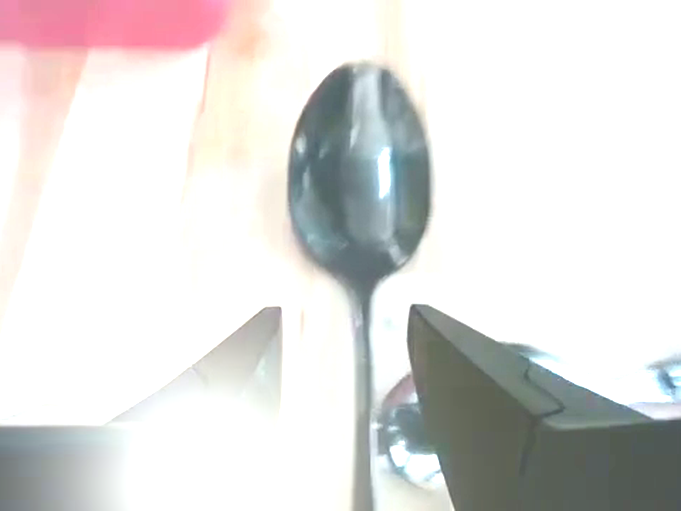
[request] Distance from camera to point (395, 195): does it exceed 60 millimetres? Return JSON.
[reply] {"answer": true}
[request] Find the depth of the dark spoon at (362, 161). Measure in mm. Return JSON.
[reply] {"answer_mm": 130}
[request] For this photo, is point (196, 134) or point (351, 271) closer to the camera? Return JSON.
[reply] {"answer": "point (351, 271)"}
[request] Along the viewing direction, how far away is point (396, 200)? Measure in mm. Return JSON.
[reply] {"answer_mm": 131}
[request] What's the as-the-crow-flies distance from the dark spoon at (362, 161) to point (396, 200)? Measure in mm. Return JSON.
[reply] {"answer_mm": 15}
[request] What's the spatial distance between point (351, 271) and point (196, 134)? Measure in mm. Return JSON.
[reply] {"answer_mm": 75}
